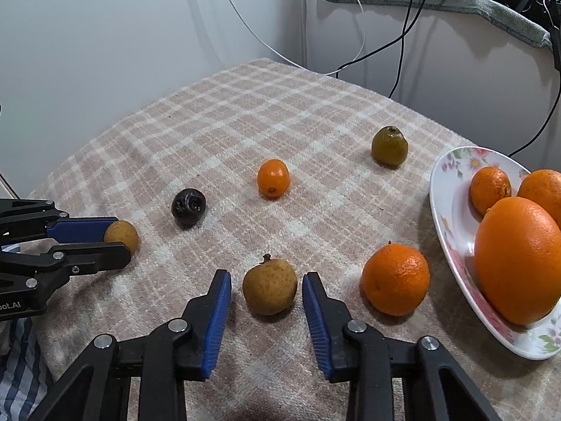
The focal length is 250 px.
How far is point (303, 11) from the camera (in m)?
0.398
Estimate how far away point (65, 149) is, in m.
0.267
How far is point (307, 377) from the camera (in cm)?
10.3
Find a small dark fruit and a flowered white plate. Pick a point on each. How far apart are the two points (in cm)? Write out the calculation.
Small dark fruit: at (188, 208), depth ≈ 16.2 cm
Flowered white plate: at (451, 224), depth ≈ 12.8 cm
Offset in the image plane ≈ 17.0 cm
Depth offset = 16.2 - 12.8 = 3.4 cm
Straight-line distance = sqrt(offset in the image plane^2 + depth offset^2) = sqrt(17.0^2 + 3.4^2) = 17.3 cm
